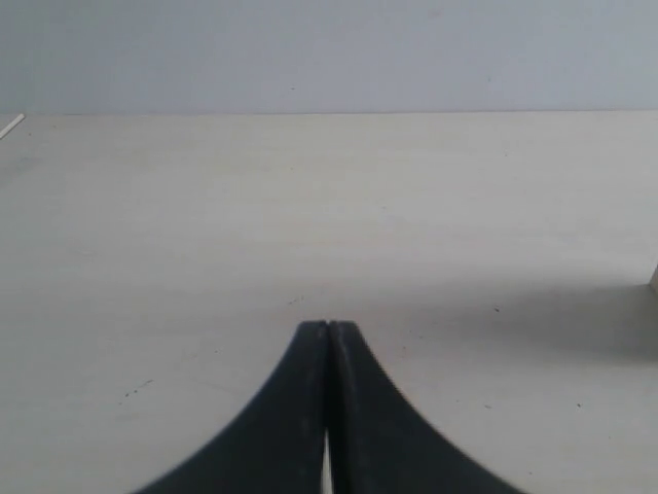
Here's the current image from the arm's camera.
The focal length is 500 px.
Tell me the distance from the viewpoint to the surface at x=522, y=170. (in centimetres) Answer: 53.7 cm
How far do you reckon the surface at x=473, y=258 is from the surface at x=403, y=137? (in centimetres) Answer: 22.5 cm
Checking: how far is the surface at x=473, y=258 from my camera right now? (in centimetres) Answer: 42.0 cm
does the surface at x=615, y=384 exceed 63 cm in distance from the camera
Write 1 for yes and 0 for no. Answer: 0
